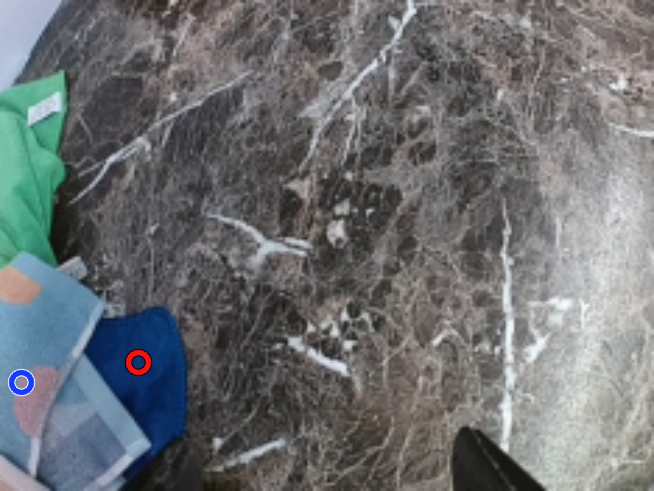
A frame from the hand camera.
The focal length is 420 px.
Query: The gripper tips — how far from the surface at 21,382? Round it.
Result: Roughly 22 cm
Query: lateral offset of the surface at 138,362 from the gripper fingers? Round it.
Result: 11 cm to the left
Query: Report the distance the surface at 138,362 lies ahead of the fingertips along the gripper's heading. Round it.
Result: Roughly 12 cm
